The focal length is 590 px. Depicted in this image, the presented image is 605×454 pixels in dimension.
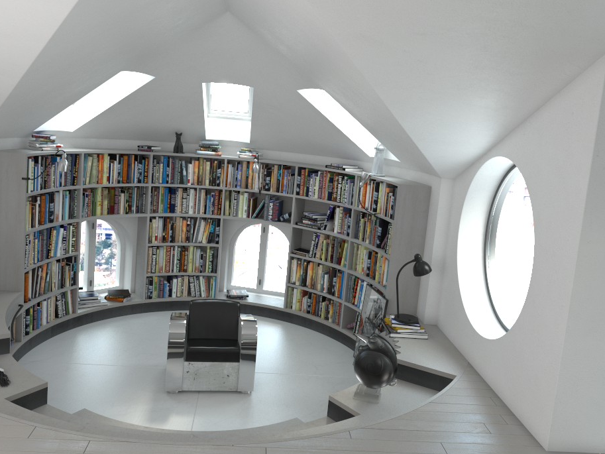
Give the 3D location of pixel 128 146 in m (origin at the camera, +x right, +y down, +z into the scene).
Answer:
(-2.19, -1.01, 7.33)

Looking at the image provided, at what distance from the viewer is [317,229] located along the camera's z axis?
287 inches

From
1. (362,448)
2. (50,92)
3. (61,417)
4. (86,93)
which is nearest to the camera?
(362,448)

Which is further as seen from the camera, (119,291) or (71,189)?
(119,291)

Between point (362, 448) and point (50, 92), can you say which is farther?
point (50, 92)

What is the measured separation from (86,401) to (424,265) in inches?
129

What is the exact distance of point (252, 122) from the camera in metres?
7.19

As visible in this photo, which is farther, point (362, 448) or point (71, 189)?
point (71, 189)

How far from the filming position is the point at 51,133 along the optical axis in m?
6.38

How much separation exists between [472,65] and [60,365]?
4764 mm

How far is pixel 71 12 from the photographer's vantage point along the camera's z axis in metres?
3.20

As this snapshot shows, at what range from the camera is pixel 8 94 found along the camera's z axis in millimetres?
4274

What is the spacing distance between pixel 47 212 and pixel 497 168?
454 centimetres

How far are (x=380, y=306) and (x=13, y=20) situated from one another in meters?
4.31

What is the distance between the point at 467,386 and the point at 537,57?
8.27 feet

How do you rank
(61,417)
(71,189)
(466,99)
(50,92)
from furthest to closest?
1. (71,189)
2. (50,92)
3. (61,417)
4. (466,99)

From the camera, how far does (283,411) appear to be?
537 cm

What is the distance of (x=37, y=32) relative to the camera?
340cm

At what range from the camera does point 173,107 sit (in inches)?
269

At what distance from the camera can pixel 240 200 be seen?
7.64 meters

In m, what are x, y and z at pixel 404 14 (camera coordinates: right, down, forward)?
(0.54, -1.12, 3.06)

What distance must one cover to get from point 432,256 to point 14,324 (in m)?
4.18

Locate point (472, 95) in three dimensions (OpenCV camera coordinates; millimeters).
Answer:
(1146, -887, 3937)
